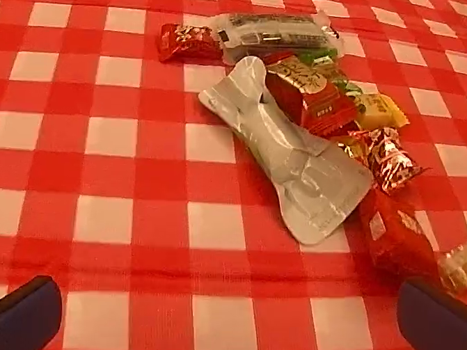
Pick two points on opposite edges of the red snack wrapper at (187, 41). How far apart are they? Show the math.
Physical size ≈ 4.0 cm
Endpoints: (158, 41), (218, 43)
Size in the image = √((218 - 158)² + (43 - 41)²) = 60 px
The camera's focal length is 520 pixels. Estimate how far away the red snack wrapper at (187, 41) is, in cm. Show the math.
Distance = focal length × physical size / size in the image = 520 × 4.0 / 60 = 34.7 cm
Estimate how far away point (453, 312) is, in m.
0.11
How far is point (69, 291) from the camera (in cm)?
21.6
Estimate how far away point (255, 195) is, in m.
0.27
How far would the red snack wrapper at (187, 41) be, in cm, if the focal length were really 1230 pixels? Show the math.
Distance = focal length × physical size / size in the image = 1230 × 4.0 / 60 = 82.0 cm
